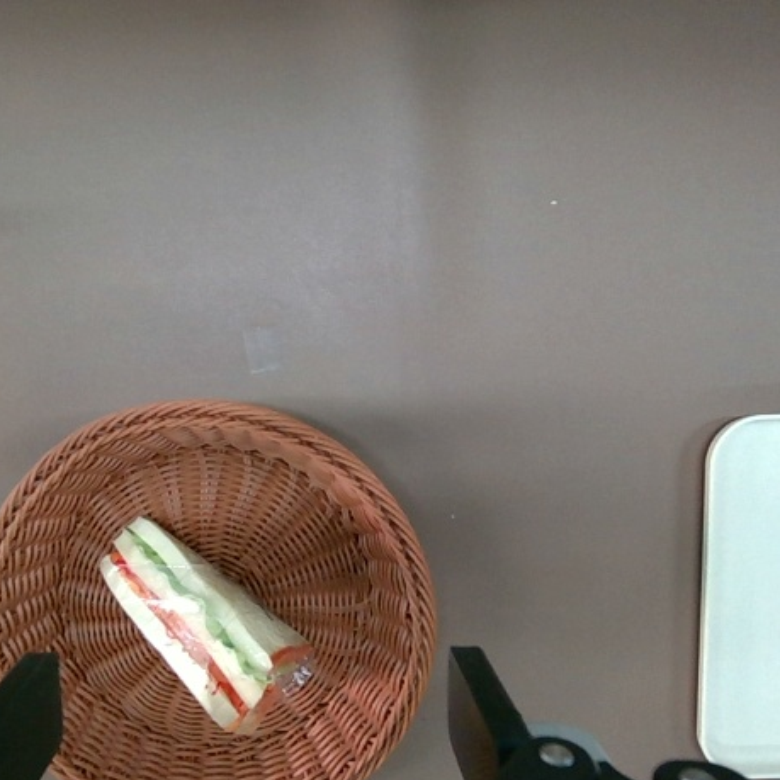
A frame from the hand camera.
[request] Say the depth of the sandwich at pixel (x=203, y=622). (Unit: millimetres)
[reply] 381 millimetres.
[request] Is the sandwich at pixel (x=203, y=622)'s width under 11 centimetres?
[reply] Yes.
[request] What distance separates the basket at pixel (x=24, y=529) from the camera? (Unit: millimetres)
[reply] 426 millimetres.
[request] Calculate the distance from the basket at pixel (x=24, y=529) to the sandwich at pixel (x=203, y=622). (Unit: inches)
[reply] 5.4 inches.
